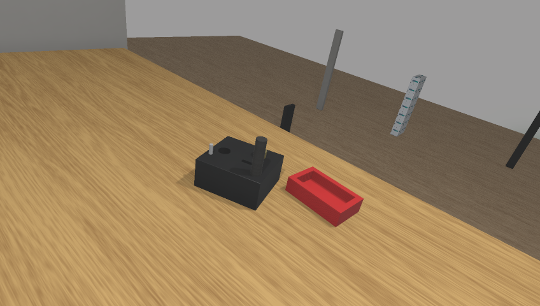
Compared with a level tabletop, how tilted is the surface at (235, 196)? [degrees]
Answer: 90
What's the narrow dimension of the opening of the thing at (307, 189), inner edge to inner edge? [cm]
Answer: 4.1
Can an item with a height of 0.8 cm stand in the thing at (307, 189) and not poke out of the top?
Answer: yes
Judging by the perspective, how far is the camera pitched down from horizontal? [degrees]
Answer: 29
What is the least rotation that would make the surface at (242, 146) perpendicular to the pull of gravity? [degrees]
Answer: 0
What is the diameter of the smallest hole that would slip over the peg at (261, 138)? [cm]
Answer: 1.5
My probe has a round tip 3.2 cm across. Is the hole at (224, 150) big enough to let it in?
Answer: no
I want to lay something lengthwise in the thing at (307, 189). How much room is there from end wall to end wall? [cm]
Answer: 7.9
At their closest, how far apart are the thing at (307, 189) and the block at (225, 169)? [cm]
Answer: 1.8
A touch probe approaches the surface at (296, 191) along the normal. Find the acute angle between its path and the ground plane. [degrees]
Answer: 0
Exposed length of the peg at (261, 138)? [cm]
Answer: 5.3
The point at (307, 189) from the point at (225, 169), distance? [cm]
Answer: 12.1
